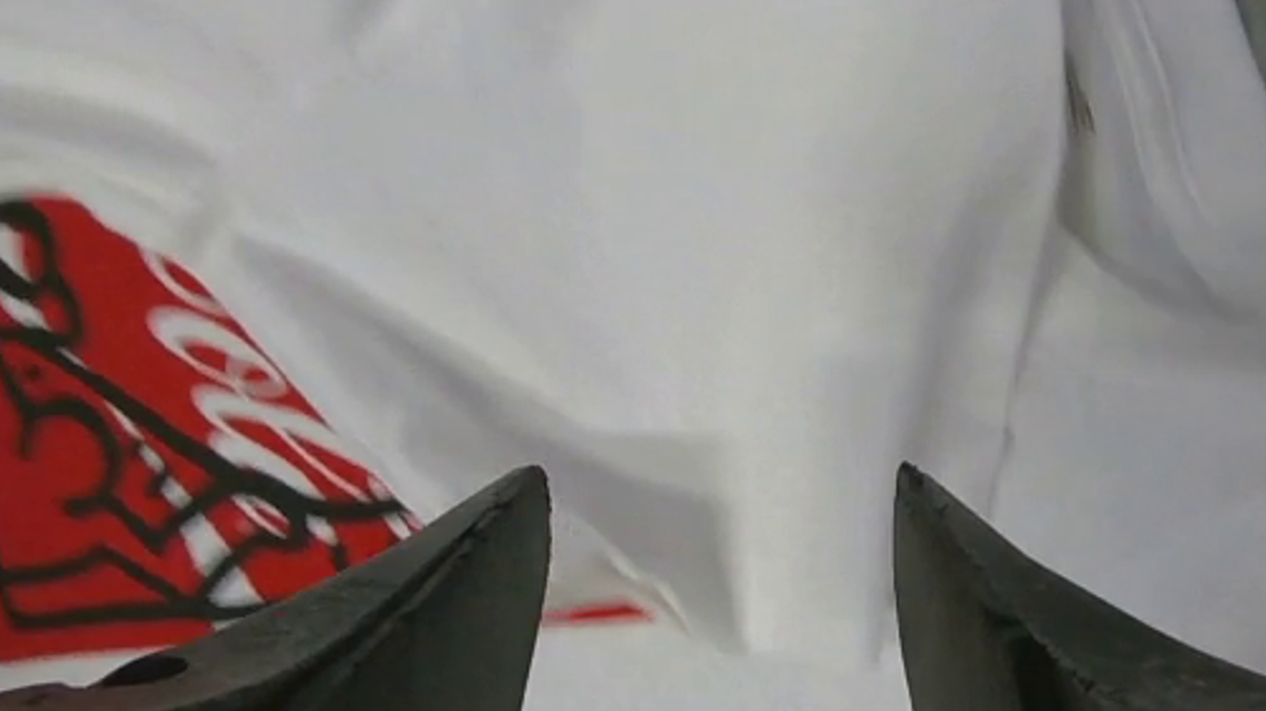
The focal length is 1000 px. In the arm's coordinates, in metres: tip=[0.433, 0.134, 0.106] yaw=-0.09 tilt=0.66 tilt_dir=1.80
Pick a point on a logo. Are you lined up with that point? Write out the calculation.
Logo: at (77, 426)
Spot straight below the gripper: (829, 351)
Gap right in the image ~ -0.228 m
Gap up in the image ~ -0.035 m
Image right, in the arm's axes = (cos(yaw), sin(yaw)) = (cos(-0.09), sin(-0.09)) = (0.996, -0.090)
Image up, in the arm's axes = (-sin(yaw), cos(yaw)) = (0.090, 0.996)
Move = gap right * image right + gap up * image up = -0.228 * (0.996, -0.090) + (-0.035) * (0.090, 0.996) = (-0.230, -0.014) m
New position = tip + move = (0.433, 0.134) + (-0.230, -0.014) = (0.203, 0.120) m
Length of the move = sqrt((-0.230)**2 + (-0.014)**2) = 0.230 m
Lined up (within 0.02 m)? 0.230 >= 0.02, so no
